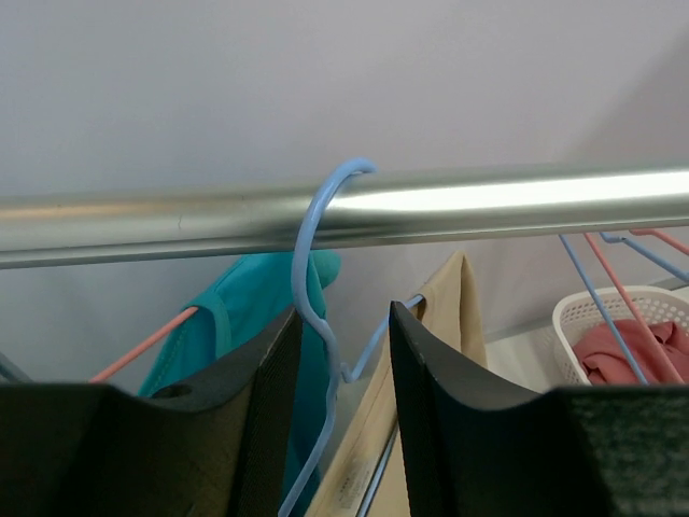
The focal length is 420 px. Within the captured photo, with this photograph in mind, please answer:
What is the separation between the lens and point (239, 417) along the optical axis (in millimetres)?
67

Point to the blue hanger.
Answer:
(313,215)

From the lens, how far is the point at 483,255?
0.590 m

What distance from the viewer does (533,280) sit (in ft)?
2.199

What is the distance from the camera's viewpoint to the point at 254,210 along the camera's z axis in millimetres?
109

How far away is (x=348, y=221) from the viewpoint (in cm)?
11.2

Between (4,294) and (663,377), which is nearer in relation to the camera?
(4,294)

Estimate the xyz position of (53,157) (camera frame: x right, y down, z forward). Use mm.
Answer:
(-240, -85, 338)

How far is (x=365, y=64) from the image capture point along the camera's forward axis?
0.360 m

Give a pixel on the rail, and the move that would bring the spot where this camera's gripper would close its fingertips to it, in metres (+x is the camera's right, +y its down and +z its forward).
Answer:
(517, 198), offset (0.047, -0.035, -0.038)

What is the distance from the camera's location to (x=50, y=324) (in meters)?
0.451

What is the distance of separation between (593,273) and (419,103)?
0.495 meters

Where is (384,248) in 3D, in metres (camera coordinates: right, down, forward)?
(0.045, -0.017, 0.518)

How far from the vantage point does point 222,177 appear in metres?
0.392

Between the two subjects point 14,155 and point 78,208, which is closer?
point 78,208

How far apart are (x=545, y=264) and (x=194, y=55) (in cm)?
56.0

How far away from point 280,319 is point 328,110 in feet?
0.972

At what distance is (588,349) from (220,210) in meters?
0.637

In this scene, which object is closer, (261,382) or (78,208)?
(261,382)
